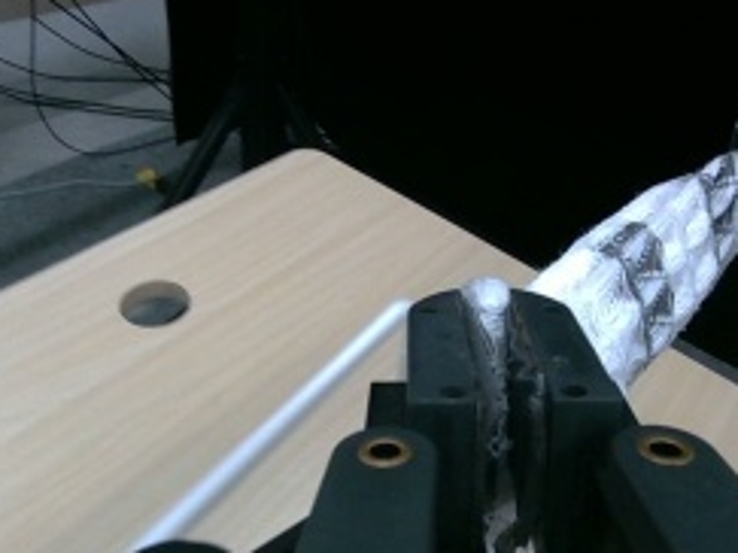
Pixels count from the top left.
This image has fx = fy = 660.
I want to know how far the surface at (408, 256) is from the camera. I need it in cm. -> 56 centimetres
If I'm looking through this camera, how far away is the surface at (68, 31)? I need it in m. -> 2.02 metres
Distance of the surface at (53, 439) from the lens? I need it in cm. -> 41 centimetres
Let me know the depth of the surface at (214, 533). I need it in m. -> 0.37 metres
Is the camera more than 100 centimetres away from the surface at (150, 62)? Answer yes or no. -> yes
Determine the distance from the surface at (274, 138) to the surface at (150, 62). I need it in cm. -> 74 centimetres
